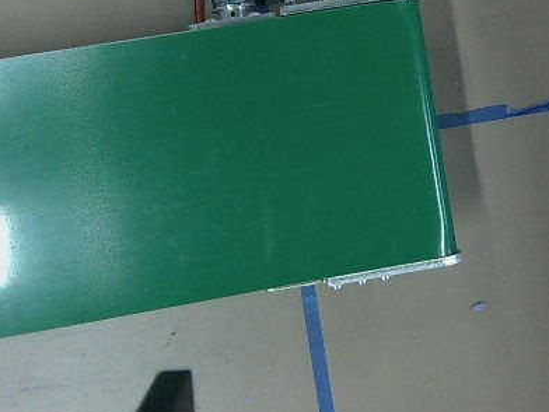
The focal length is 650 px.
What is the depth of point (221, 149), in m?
0.364
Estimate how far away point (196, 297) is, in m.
0.361
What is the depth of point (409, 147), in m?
0.373
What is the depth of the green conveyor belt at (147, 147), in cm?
36.1
